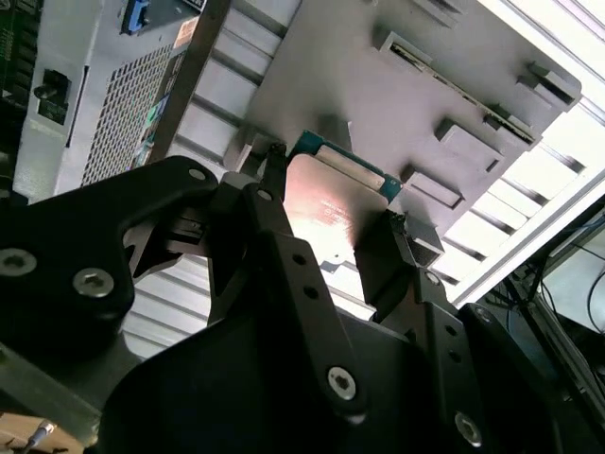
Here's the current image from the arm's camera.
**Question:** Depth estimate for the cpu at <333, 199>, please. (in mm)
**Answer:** Roughly 144 mm

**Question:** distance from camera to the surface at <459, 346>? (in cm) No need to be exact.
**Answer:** Roughly 9 cm

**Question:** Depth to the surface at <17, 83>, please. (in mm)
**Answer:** Roughly 282 mm

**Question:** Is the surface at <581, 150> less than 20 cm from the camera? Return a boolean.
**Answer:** False

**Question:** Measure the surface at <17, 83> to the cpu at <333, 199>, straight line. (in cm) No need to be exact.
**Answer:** Roughly 28 cm

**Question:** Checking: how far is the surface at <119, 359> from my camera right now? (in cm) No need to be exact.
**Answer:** Roughly 6 cm

